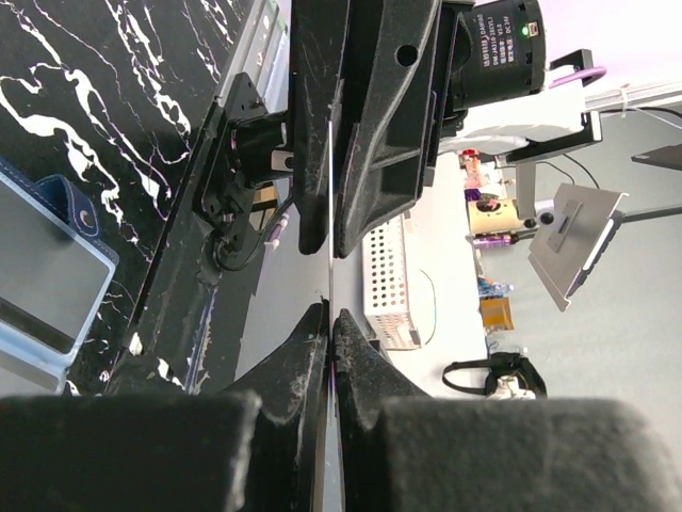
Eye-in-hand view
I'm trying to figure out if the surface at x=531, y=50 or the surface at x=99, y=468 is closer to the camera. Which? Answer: Going with the surface at x=99, y=468.
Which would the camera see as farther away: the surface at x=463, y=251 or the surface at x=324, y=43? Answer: It's the surface at x=463, y=251.
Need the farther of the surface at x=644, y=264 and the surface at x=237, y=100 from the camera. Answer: The surface at x=644, y=264 sits farther back.
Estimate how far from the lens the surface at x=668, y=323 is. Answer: 100.2 inches or so.
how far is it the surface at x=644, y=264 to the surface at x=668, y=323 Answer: About 14.5 inches.
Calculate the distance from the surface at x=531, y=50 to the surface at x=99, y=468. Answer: Around 11.1 inches.
